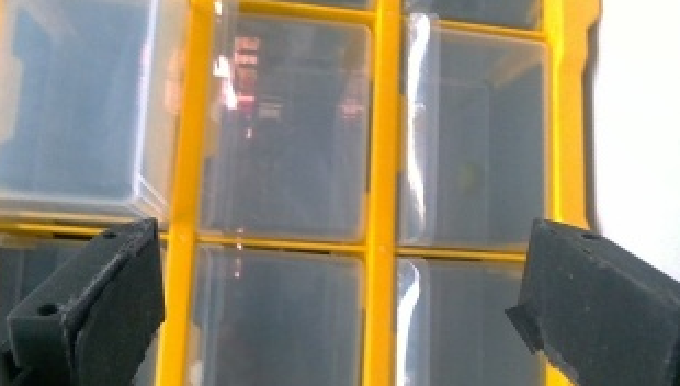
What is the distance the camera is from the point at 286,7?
24.7cm

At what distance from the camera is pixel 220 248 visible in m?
0.221

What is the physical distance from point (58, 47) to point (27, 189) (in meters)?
0.068

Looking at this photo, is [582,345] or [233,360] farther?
[233,360]

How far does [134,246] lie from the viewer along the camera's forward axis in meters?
0.083

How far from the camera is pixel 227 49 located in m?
0.236

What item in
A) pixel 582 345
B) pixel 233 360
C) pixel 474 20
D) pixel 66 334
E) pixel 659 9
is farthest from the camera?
pixel 474 20

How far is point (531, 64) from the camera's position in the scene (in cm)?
26.9

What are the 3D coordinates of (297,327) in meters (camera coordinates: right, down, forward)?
(-0.021, 0.064, 0.224)

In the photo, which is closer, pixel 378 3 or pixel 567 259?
pixel 567 259

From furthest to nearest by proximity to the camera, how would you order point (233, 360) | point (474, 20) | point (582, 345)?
point (474, 20) > point (233, 360) > point (582, 345)

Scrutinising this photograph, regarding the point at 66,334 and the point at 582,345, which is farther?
the point at 582,345

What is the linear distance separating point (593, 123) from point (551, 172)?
0.039 metres

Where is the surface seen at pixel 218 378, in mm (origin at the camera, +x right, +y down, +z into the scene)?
(-56, 85, 210)

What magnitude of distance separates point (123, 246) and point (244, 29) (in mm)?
186

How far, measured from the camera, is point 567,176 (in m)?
0.255

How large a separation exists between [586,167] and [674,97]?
5.8 centimetres

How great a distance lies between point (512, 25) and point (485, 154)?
0.077 m

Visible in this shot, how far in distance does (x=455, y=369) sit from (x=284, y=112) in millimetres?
153

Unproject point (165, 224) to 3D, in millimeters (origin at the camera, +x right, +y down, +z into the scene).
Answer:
(-82, 15, 217)

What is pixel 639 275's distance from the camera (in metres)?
0.078

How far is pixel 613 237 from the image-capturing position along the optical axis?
0.249 metres

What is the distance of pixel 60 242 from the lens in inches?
8.26
